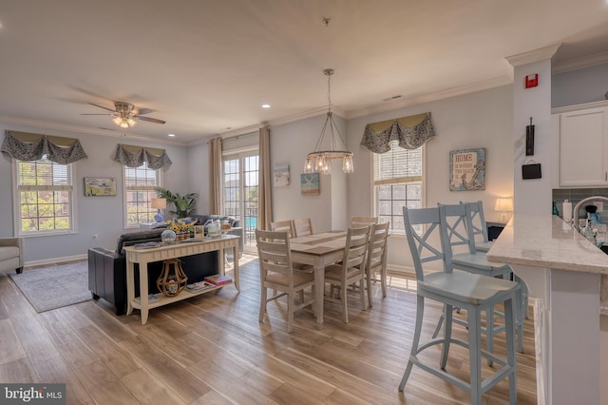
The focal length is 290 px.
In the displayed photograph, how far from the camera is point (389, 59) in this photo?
3277 millimetres

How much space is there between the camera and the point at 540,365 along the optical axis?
187 cm

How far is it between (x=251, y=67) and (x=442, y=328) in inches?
138

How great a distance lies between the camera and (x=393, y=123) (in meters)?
4.83

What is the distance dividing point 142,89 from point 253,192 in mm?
3117

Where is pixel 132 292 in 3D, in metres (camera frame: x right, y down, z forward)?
(-1.92, 1.00, 3.25)

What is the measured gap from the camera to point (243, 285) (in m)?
4.29

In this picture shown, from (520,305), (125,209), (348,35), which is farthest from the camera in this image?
(125,209)

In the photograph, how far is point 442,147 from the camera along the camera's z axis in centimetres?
442

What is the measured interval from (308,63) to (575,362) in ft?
10.9

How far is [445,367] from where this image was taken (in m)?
2.16

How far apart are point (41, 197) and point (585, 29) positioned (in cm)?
872

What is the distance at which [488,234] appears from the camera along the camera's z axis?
3691 mm

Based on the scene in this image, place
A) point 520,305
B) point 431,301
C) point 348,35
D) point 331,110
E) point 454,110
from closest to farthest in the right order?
point 520,305 < point 348,35 < point 431,301 < point 454,110 < point 331,110

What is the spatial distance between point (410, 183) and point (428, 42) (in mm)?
2331

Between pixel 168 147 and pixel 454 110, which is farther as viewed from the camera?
pixel 168 147

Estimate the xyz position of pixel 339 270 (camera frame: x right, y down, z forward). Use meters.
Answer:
(0.40, 0.77, 3.27)

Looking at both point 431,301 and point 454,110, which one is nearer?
point 431,301

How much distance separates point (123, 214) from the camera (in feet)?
22.6

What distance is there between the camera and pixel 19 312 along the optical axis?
3.35 meters

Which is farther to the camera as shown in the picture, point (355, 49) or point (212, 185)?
point (212, 185)

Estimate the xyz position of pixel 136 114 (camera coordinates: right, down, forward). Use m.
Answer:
(-2.62, -1.37, 4.54)

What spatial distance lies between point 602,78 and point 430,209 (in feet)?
10.6
